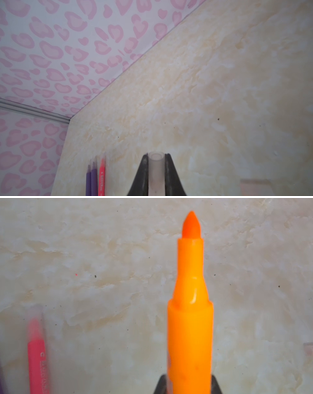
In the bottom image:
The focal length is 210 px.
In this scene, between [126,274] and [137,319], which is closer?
[137,319]

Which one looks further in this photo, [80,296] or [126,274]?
[126,274]

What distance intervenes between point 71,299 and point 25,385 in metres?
0.093

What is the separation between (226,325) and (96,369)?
0.178 m

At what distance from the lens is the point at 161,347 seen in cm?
28.0

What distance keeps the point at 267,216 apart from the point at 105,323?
401 mm

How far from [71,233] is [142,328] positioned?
0.566ft

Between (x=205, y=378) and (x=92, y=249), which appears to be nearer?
(x=205, y=378)

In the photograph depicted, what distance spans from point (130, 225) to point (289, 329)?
0.307 m

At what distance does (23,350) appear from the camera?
0.843 feet

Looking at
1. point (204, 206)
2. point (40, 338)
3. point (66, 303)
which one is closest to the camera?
point (40, 338)

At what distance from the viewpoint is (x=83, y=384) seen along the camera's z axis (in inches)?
9.93

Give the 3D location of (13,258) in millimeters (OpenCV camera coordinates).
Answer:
(-184, -48, 299)

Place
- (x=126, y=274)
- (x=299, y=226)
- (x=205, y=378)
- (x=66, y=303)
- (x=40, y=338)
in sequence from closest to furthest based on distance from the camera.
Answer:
(x=205, y=378) → (x=40, y=338) → (x=66, y=303) → (x=126, y=274) → (x=299, y=226)

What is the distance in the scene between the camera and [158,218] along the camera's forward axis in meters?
0.369

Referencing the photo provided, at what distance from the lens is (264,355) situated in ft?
0.967

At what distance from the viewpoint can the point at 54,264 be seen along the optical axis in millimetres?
303

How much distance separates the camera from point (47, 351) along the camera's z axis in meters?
0.260

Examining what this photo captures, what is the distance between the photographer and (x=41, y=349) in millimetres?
250

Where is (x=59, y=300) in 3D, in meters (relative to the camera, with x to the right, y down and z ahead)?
(-0.119, 0.003, 0.285)

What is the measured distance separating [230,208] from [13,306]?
398 mm

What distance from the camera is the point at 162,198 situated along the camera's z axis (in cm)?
39.4

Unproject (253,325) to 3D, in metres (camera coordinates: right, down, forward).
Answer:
(0.150, 0.043, 0.312)
